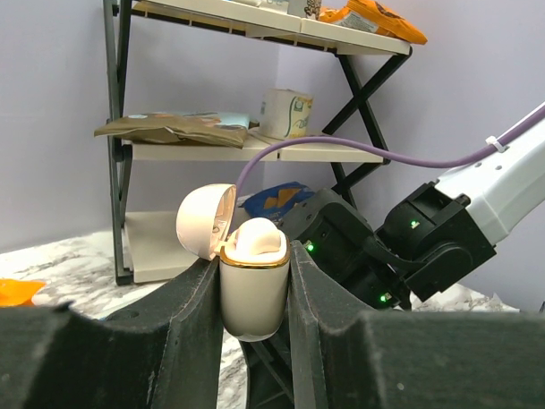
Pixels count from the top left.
### From where this photo was taken, how far away is the open charging case located at 252,295?
About 10.3 centimeters

### How much is the distance from the open charging case located at 252,295 to the surface at 360,298?
About 21.7 centimeters

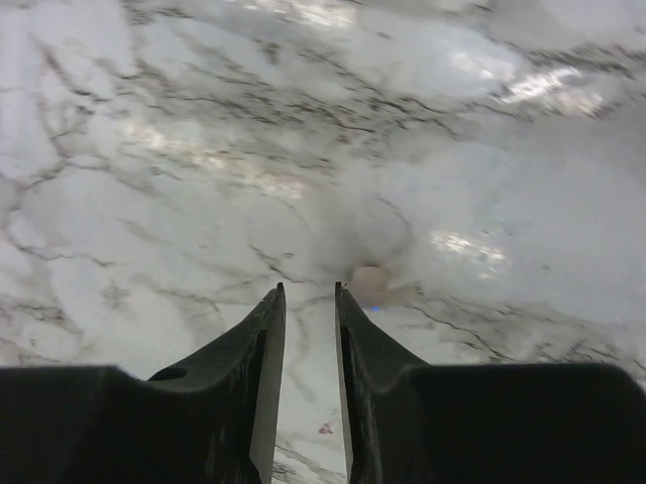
### From where this photo was taken, how far away is the surface at 612,355?
About 16.7 centimeters

### How much is the distance from the surface at 162,329 to the table located at 152,151?
About 9.1 centimeters

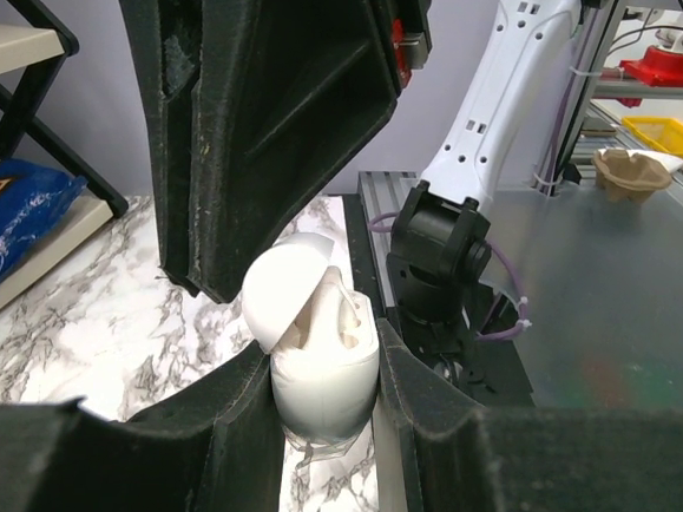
### From where this photo was taken, how far away is the surface at 50,323?
About 47.7 centimeters

### How much is the distance from the surface at 613,7 to the surface at 563,231?
About 28.8 centimeters

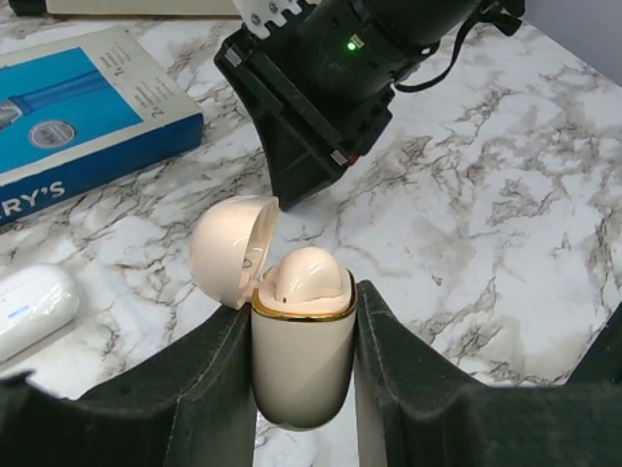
### From where this photo was taken, how far away is the white case located at 6,313?
About 27.3 centimeters

### How much is the distance from the white case located at 6,313 to the surface at 394,342?
About 24.6 centimeters

